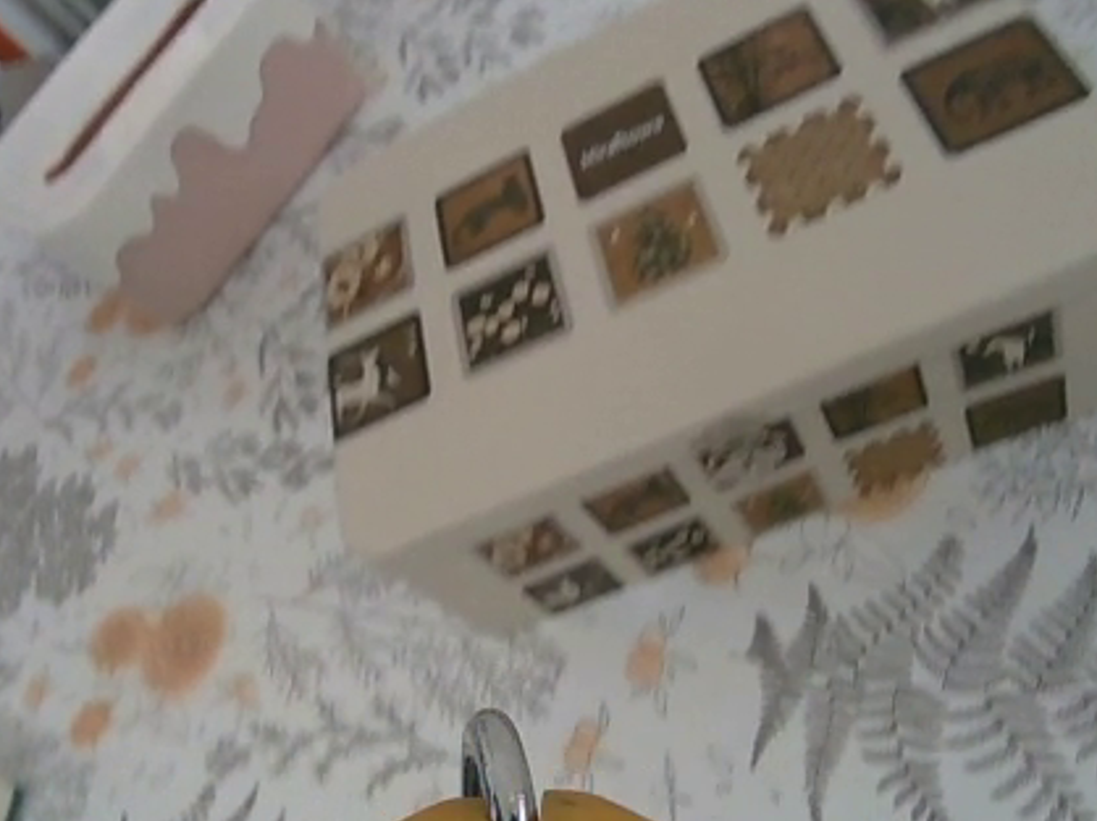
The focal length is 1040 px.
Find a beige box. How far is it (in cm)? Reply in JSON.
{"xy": [793, 242], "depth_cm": 29.2}
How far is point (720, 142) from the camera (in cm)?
32.3
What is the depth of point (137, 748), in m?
0.44
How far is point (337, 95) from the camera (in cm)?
56.3
